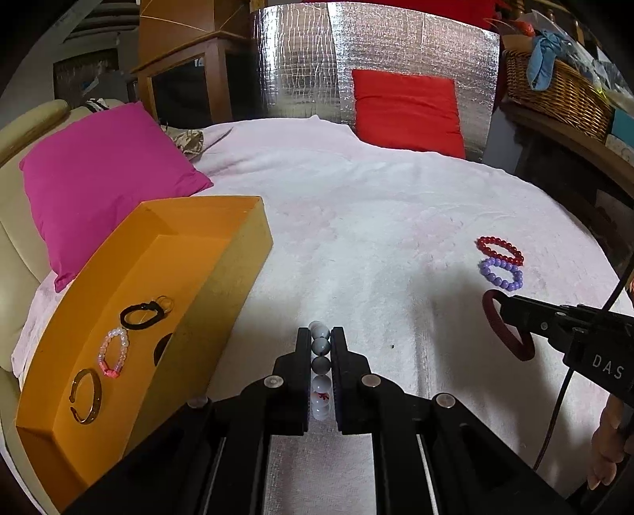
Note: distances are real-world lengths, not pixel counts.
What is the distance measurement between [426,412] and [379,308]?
0.150m

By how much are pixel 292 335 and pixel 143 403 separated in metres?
0.128

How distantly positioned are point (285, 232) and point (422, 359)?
21.4 cm

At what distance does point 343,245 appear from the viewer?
27.8 cm

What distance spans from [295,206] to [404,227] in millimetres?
157

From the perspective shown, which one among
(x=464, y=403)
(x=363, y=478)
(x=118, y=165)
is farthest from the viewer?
(x=118, y=165)

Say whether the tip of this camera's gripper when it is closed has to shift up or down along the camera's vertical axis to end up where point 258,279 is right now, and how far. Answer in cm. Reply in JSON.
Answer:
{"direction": "up", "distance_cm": 2.7}

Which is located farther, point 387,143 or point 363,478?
point 387,143

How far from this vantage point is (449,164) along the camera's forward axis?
0.511 metres

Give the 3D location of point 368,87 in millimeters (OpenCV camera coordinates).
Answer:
(193, -683, 699)

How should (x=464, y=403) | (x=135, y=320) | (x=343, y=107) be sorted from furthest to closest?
(x=343, y=107)
(x=135, y=320)
(x=464, y=403)

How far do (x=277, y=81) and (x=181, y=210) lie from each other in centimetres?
88.5

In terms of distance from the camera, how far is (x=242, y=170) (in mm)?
521

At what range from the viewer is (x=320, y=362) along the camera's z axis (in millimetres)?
114

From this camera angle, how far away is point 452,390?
0.490 feet

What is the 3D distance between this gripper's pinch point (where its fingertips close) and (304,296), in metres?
0.097

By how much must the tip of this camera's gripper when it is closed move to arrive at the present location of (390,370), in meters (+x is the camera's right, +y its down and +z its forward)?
(0.057, 0.040, 0.038)

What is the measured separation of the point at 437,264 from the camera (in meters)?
0.249

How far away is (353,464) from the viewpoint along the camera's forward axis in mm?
122

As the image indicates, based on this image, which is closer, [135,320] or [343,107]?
[135,320]

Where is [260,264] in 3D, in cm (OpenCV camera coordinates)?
(-5.7, -0.8, 24.7)

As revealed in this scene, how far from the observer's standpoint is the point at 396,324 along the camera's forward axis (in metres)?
0.199

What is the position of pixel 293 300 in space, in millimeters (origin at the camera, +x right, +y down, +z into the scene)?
(-21, 26, 223)

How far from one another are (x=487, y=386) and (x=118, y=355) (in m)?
0.340

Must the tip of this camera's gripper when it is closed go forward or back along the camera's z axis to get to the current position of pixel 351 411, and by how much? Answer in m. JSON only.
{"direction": "back", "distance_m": 0.063}

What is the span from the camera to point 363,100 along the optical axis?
0.713 metres

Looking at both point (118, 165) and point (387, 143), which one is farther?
point (387, 143)
